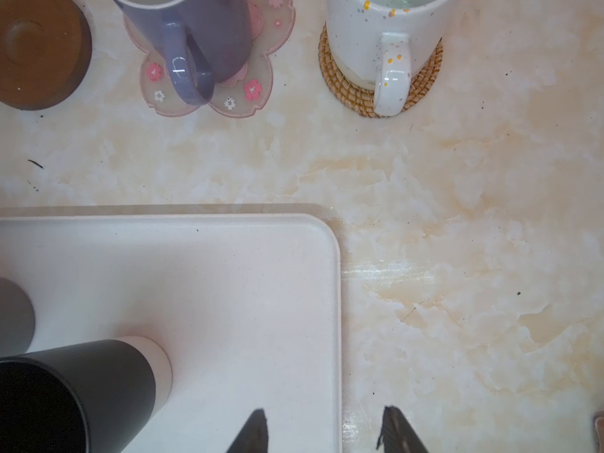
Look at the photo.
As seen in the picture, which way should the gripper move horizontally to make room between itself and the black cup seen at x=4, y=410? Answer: right
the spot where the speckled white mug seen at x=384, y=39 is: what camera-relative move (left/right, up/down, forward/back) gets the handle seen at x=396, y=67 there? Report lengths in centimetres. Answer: left: 0.6 cm; up: 1.9 cm; forward: 0.6 cm
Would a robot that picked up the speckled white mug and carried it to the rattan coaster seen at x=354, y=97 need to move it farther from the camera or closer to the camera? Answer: farther
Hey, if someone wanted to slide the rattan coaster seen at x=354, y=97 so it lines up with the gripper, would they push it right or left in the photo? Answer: left
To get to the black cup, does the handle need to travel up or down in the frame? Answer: down
